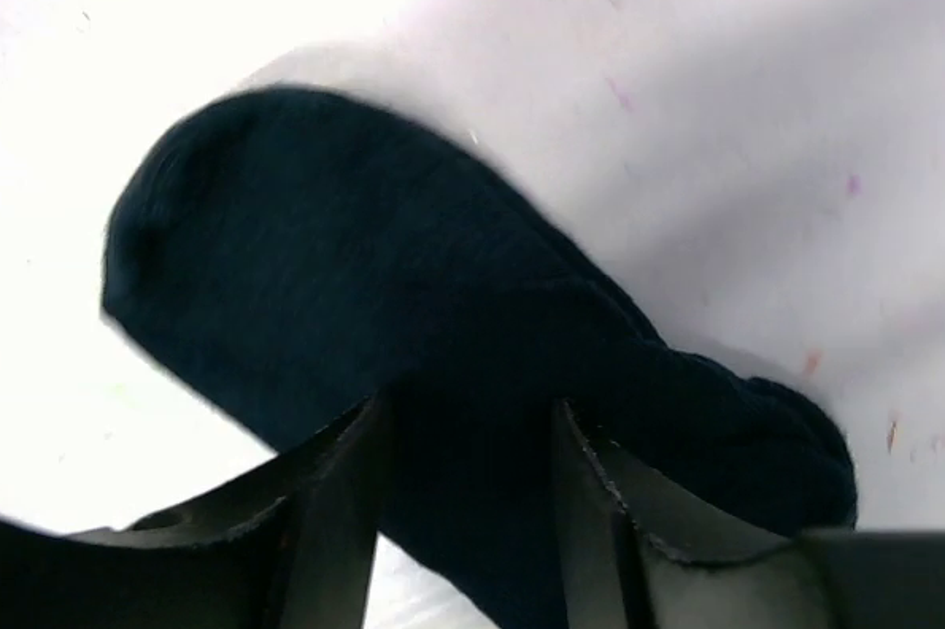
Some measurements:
How far are the pincers' tips from the sock @ 312,253? Roughly is fine. Reply in plain English.
Answer: Straight-line range from the fingertips to the sock @ 312,253: 2 in.
